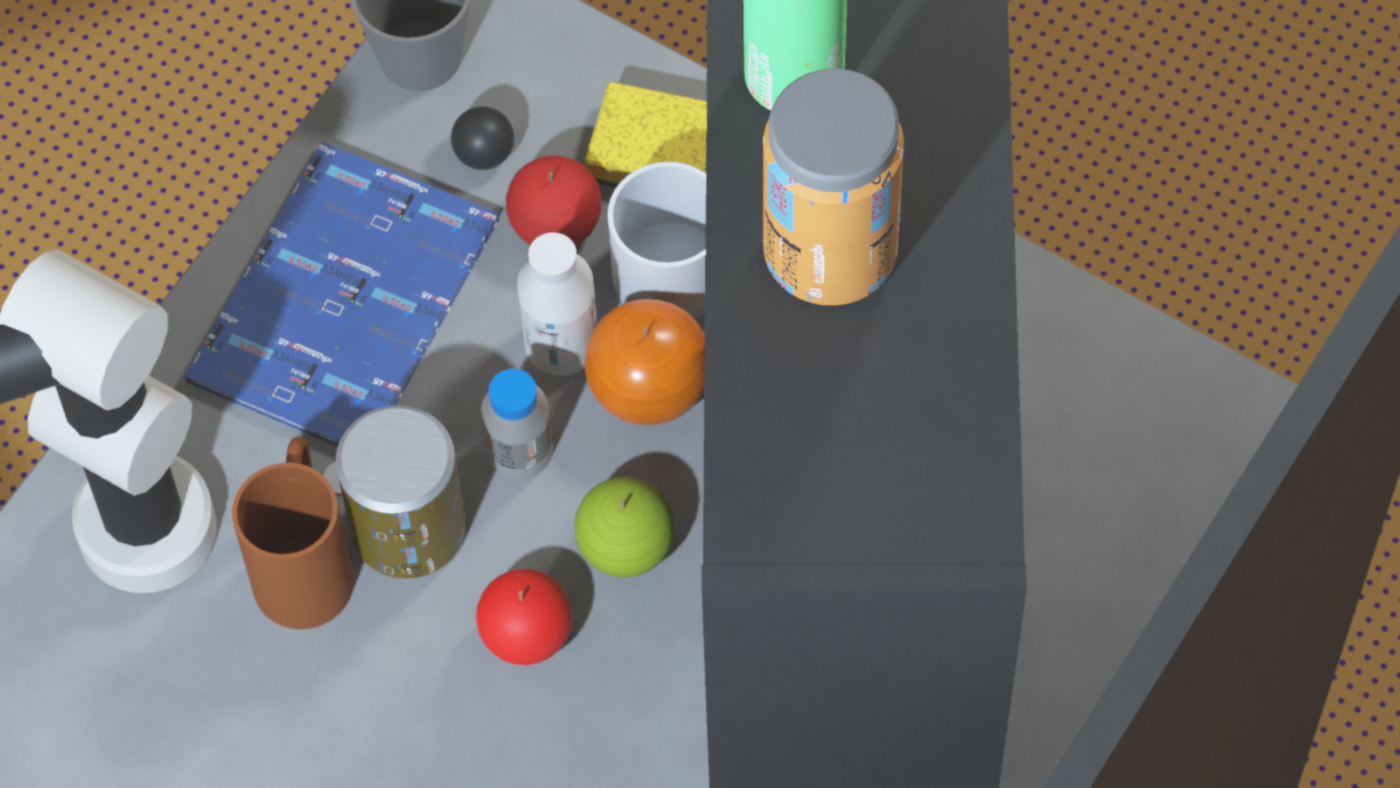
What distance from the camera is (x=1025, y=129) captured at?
12.120 ft

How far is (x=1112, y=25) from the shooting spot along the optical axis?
147.31 inches

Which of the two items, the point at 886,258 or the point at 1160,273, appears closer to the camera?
the point at 886,258

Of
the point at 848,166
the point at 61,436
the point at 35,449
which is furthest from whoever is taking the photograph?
the point at 35,449

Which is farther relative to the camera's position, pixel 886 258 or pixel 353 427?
pixel 353 427

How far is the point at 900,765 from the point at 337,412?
22.14 inches

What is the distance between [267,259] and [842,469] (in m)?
0.74

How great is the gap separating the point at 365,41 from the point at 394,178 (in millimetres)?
116

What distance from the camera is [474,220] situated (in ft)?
8.90

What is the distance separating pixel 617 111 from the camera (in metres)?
2.73

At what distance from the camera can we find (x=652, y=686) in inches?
101.25

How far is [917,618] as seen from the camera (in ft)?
6.78

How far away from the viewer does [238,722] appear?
2.56 metres

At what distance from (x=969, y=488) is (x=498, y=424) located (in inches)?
22.99

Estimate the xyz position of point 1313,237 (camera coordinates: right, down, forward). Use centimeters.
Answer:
(54.9, -14.0, 364.0)

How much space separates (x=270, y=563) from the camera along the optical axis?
8.211 feet

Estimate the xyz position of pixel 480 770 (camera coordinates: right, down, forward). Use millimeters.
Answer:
(-138, 236, 2549)
